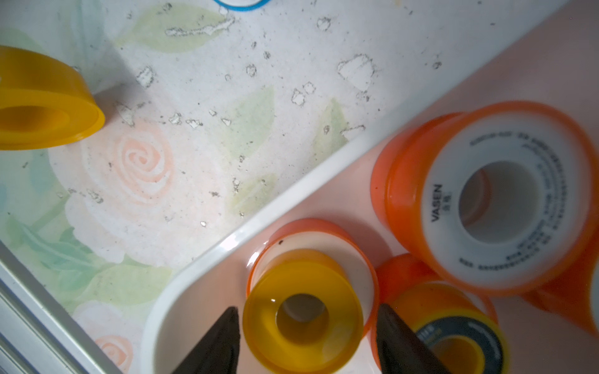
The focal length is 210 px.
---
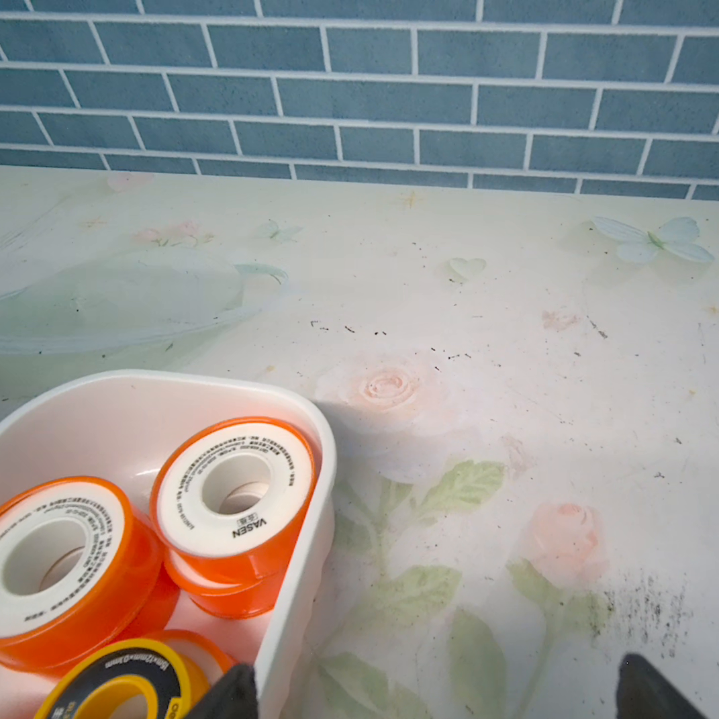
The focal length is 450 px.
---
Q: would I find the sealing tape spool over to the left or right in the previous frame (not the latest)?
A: right
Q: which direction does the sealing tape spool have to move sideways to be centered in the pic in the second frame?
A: right
